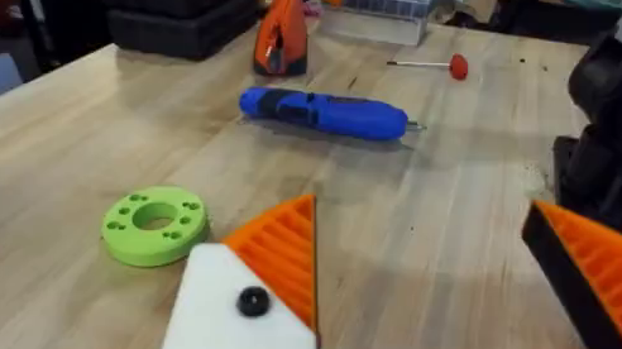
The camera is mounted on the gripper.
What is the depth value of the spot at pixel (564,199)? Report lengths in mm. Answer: Around 452 millimeters.
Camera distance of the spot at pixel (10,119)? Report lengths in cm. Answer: Around 57.3 centimeters.
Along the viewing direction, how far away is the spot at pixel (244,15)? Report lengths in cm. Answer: Around 83.7 centimeters.
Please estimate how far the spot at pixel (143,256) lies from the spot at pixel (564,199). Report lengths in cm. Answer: Around 39.5 centimeters.
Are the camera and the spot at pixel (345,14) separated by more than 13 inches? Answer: Yes.
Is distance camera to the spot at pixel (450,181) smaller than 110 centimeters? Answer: Yes.
